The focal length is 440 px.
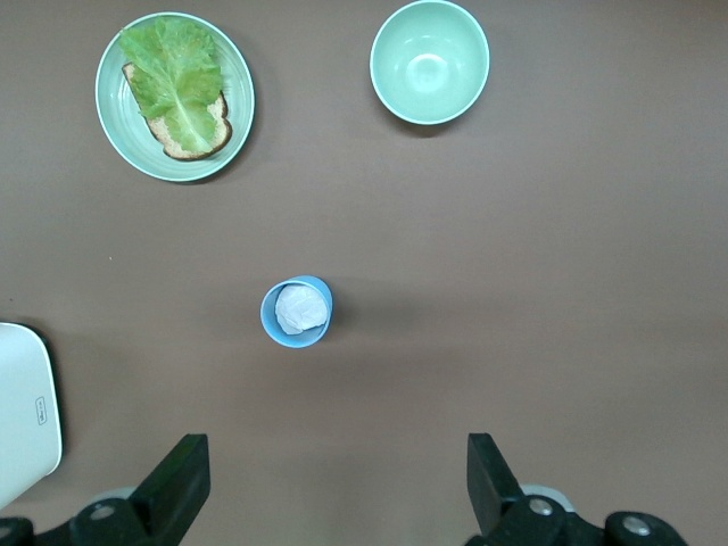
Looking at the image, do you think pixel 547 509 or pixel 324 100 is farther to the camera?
pixel 324 100

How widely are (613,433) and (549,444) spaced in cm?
9.0

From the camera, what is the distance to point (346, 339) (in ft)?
2.010

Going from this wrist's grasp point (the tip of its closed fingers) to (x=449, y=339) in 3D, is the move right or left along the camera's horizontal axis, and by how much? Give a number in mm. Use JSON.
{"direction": "right", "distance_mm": 124}

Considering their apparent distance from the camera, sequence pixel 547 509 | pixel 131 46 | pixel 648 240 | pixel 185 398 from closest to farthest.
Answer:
pixel 547 509 < pixel 131 46 < pixel 648 240 < pixel 185 398

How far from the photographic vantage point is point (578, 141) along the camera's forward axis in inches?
21.99

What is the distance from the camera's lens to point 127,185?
0.588 meters

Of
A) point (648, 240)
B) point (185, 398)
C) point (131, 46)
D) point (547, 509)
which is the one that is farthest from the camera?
point (185, 398)

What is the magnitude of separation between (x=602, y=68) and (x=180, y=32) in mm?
519

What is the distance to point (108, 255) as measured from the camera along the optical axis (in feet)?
1.983

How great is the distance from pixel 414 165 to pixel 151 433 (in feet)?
1.772

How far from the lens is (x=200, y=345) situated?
0.622 m

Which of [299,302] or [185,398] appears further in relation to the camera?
[185,398]

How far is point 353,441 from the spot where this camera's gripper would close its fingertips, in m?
0.505

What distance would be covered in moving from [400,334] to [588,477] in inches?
13.66

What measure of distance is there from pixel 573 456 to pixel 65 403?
746 mm

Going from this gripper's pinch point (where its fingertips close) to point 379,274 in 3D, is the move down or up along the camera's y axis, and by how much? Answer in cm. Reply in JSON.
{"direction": "up", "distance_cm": 6.7}

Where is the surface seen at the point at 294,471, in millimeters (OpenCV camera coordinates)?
(-109, 286, 649)

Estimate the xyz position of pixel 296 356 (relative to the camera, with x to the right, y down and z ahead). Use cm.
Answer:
(-10.0, 11.0, 61.9)

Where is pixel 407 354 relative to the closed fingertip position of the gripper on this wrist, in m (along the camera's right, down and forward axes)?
(0.066, 0.044, 0.449)

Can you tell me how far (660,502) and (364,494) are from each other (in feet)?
1.414

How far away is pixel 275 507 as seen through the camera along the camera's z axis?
660mm

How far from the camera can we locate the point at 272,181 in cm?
58.0

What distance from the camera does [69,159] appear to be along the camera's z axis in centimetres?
58.5

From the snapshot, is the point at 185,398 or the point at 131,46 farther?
the point at 185,398

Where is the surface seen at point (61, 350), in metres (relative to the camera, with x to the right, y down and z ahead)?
(-0.441, 0.105, 0.630)

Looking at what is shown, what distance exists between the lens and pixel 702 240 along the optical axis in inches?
22.57
